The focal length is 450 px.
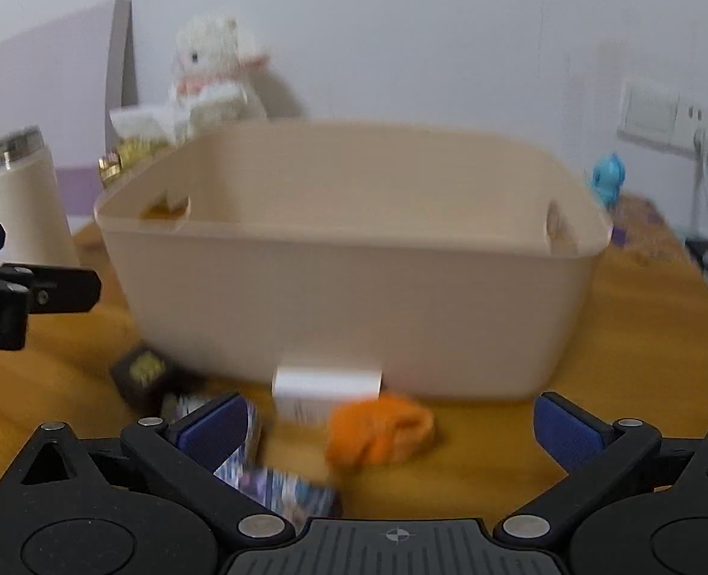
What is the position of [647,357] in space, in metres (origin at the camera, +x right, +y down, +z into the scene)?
(0.215, 0.052, 0.277)

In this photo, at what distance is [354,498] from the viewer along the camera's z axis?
20.5 centimetres

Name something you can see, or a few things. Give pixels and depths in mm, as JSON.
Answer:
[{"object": "bin", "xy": [351, 291], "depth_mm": 201}, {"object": "orange cloth", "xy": [379, 431], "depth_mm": 203}, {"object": "white box", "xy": [327, 388], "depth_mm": 228}, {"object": "patterned packet", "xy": [272, 488], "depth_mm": 189}, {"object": "black cube", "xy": [142, 374], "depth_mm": 236}, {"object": "honey-brown wood-grain tabletop", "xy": [629, 362], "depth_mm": 275}]

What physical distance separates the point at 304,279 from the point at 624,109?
532 mm

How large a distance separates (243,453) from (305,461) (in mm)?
34

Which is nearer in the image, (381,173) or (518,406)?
(518,406)

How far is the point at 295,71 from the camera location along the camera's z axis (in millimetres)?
582

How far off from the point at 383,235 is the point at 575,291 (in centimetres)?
21.6

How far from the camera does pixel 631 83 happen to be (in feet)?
1.528

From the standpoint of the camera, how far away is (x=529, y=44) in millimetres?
483

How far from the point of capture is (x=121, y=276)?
0.227 m

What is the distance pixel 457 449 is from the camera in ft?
0.746

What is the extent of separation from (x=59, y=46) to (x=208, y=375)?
70.5cm

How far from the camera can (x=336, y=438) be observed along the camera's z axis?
0.695 feet

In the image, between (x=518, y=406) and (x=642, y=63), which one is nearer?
(x=518, y=406)

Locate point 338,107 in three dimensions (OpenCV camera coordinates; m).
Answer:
(-0.026, -0.254, 0.600)

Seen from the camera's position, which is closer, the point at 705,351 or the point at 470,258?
the point at 470,258

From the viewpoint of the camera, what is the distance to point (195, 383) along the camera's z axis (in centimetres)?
26.6
